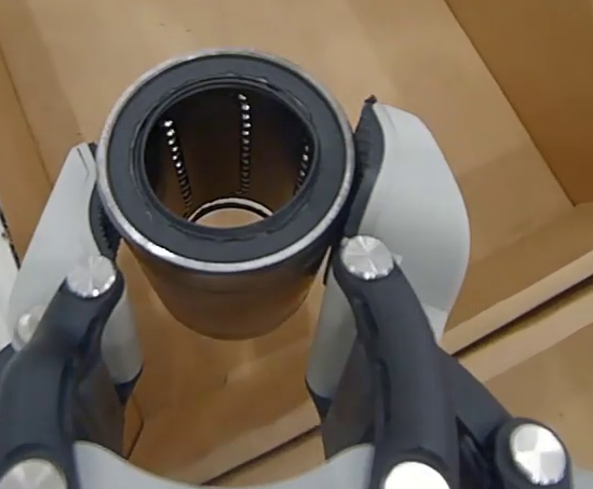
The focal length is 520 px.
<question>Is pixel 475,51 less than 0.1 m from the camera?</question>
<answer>No.</answer>
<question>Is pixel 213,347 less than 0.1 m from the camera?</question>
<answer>No.</answer>
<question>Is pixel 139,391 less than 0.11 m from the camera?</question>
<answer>No.</answer>
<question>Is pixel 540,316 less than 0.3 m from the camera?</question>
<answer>Yes.</answer>
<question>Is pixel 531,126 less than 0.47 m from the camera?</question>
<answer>Yes.</answer>
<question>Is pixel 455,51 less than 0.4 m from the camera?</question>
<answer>Yes.</answer>
